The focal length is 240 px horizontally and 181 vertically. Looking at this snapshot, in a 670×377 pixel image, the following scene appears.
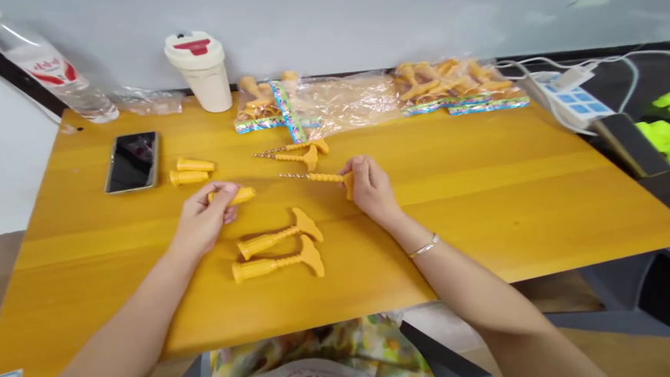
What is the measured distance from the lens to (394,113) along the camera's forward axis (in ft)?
1.741

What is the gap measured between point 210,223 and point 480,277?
0.332m

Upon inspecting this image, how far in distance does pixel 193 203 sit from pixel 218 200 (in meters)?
0.033

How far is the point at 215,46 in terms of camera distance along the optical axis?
13.88 inches

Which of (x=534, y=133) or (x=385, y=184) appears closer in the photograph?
(x=385, y=184)

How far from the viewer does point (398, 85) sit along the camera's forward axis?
0.567 m

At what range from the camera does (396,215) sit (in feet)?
1.065

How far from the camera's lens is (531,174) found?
1.616 feet

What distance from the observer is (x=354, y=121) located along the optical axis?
1.547ft

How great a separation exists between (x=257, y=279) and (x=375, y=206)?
0.198 m

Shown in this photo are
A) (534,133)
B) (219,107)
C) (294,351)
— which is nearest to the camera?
(294,351)

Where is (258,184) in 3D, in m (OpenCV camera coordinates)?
(-0.131, -0.008, 0.394)

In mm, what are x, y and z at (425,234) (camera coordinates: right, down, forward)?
(110, 76, 326)

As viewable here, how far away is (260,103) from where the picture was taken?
43.7 cm

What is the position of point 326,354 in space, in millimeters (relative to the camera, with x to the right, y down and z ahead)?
(-18, 384, 421)

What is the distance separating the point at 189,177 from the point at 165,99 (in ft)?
0.877

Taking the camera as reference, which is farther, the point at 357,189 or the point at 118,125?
the point at 118,125

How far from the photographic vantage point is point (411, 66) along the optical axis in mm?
564

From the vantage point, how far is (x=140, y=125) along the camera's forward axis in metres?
0.426

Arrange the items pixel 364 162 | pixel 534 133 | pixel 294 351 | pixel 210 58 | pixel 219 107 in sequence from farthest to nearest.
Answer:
pixel 534 133
pixel 219 107
pixel 294 351
pixel 210 58
pixel 364 162

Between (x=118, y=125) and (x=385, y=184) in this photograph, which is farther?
(x=118, y=125)

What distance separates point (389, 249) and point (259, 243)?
0.188 metres

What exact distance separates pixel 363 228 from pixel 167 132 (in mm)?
441
